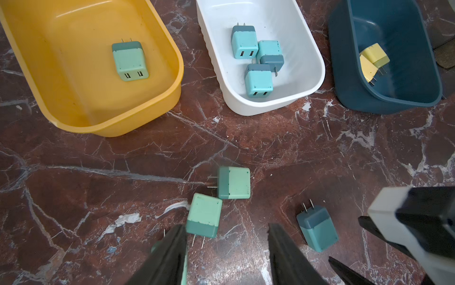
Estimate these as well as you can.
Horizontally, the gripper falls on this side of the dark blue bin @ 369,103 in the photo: left
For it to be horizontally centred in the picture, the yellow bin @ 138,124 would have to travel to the right.
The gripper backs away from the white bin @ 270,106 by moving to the left.
